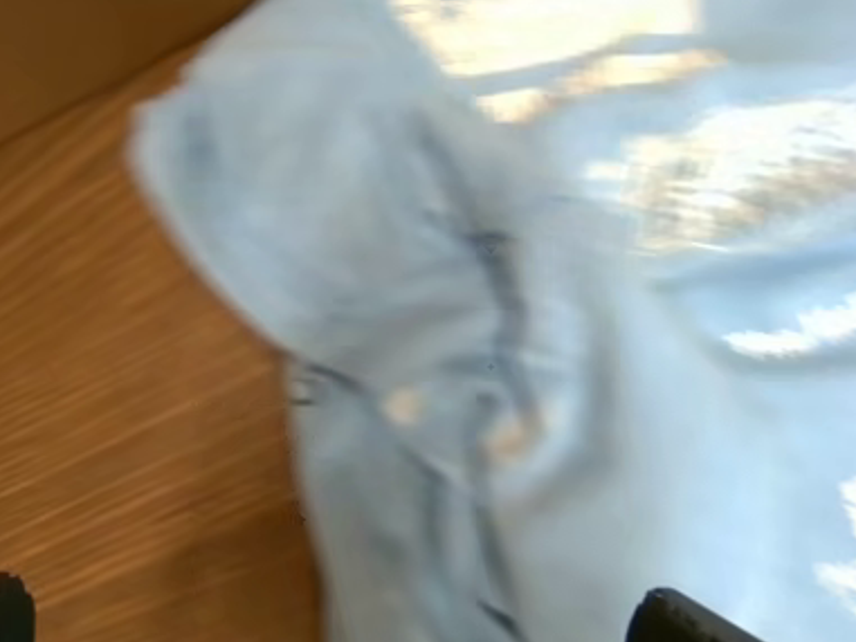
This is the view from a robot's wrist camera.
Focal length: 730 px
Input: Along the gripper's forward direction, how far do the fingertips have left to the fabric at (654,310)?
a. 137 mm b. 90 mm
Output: a
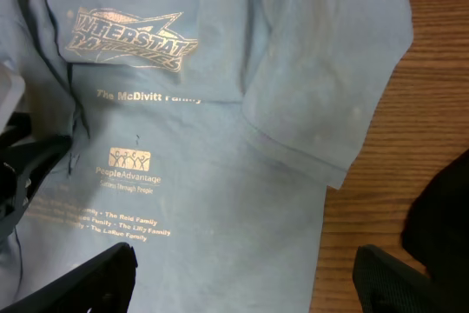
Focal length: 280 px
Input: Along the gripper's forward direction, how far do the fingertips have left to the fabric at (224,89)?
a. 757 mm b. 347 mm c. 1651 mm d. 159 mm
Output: d
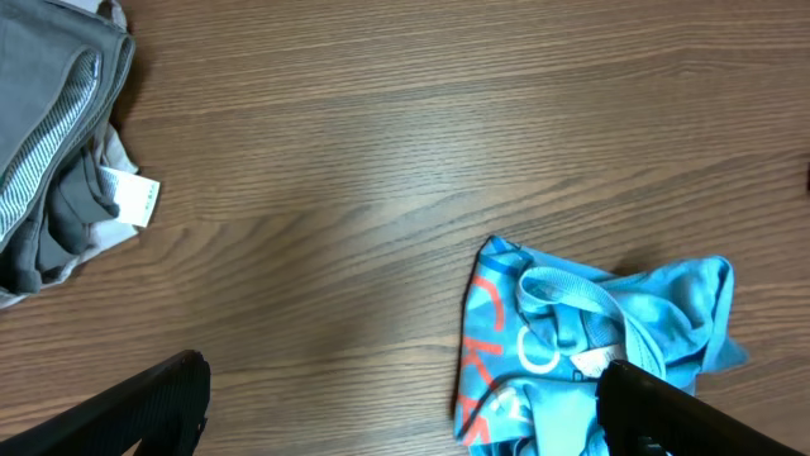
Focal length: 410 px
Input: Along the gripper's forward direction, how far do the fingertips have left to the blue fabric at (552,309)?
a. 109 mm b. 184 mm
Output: b
